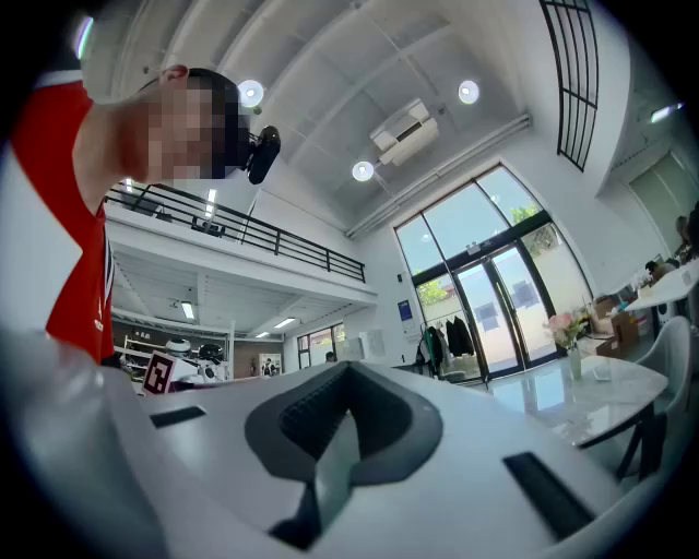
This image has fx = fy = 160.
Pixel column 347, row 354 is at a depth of 420 cm.
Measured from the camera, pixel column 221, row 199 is 396 cm away.
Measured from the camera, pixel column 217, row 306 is 352 cm away.
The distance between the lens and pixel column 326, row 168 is 430 cm.
